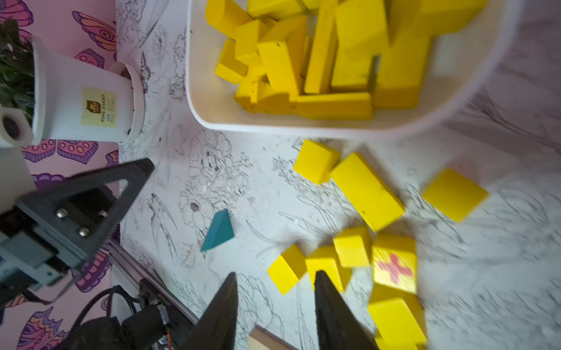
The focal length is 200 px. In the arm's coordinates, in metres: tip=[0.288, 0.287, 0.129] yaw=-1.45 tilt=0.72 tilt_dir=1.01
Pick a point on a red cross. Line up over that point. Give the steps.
Red cross: pixel (394, 263)
Going straight down, the gripper lands at: (346, 222)
Gap right in the picture ≈ 0.043 m
Gap up in the picture ≈ -0.015 m
Picture right, in the arm's axes = (cos(yaw), sin(yaw)) = (cos(-1.45), sin(-1.45)) = (0.121, -0.993)
Picture up, in the arm's axes = (-sin(yaw), cos(yaw)) = (0.993, 0.121)
Move = gap right · picture right + gap up · picture up = 0.043 · (0.121, -0.993) + (-0.015) · (0.993, 0.121) = (-0.010, -0.045) m
New position = tip + move = (0.288, 0.287) + (-0.010, -0.045) = (0.278, 0.242) m
Length of the move = √((-0.010)² + (-0.045)²) = 0.046 m
Lined up to begin with (within 0.02 m)? 0.046 ≥ 0.02, so no
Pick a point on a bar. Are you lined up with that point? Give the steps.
Bar: pixel (367, 191)
Going straight down, the gripper lands at: (346, 222)
Gap right in the picture ≈ 0.022 m
Gap up in the picture ≈ 0.033 m
Picture right, in the arm's axes = (cos(yaw), sin(yaw)) = (cos(-1.45), sin(-1.45)) = (0.121, -0.993)
Picture up, in the arm's axes = (-sin(yaw), cos(yaw)) = (0.993, 0.121)
Move = gap right · picture right + gap up · picture up = 0.022 · (0.121, -0.993) + 0.033 · (0.993, 0.121) = (0.035, -0.018) m
New position = tip + move = (0.288, 0.287) + (0.035, -0.018) = (0.323, 0.269) m
Length of the move = √(0.035² + (-0.018)²) = 0.039 m
Lined up (within 0.02 m)? 0.039 ≥ 0.02, so no
